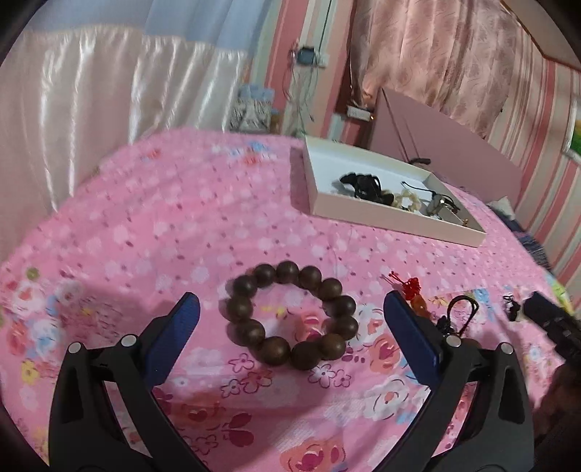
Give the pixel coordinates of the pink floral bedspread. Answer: (x=163, y=236)
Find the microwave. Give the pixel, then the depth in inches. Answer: I'd need a view that shows the microwave, and this one doesn't.
